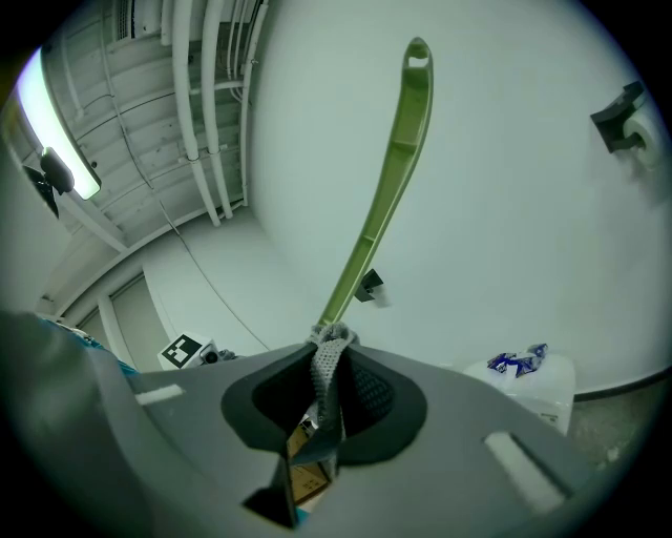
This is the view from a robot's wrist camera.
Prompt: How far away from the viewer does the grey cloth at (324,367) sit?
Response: 0.3 feet.

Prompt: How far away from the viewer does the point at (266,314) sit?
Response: 5.3 feet.

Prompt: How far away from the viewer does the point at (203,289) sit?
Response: 4.7 feet.

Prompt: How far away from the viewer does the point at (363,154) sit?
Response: 1.8 feet.

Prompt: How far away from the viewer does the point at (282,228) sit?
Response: 4.7 feet.

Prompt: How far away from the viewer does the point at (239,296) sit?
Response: 5.2 feet.

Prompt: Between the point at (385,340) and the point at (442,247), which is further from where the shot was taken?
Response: The point at (385,340).

